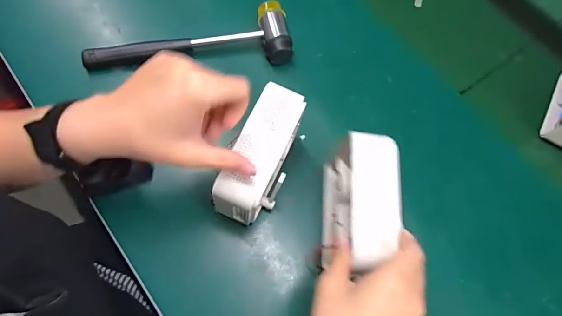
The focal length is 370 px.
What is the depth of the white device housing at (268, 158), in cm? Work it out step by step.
Endpoints: (294, 92), (231, 219)
Physical span ≈ 14.2 cm
Apparent span = √((294 − 231)² + (219 − 92)²) = 142 px
Distance = focal length × physical span / apparent span = 370 × 14.2 / 142 = 37.0 cm
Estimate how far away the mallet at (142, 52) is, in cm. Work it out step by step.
Endpoints: (87, 69), (287, 20)
Physical span ≈ 26.5 cm
Apparent span = √((287 − 87)² + (69 − 20)²) = 206 px
Distance = focal length × physical span / apparent span = 370 × 26.5 / 206 = 47.6 cm
